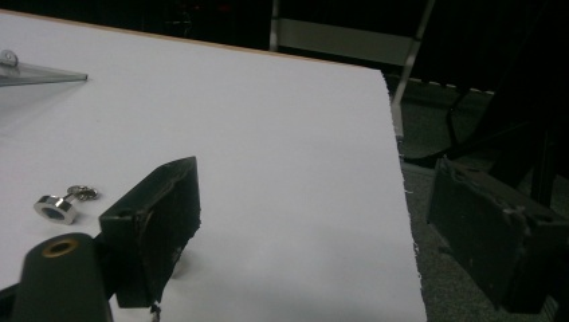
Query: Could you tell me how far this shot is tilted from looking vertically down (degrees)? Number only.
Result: 53
